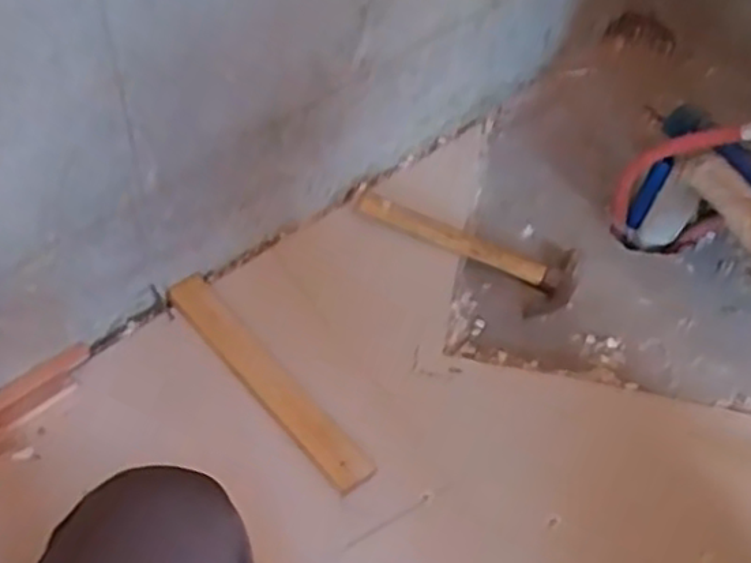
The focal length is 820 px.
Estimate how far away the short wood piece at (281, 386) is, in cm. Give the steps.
Edge pixels: (180, 282), (362, 484)
True size ≈ 34.0 cm
Size in pixels = √((362 - 180)² + (484 - 282)²) = 272 px
Depth = focal length × true size / size in pixels = 820 × 34.0 / 272 = 102.5 cm
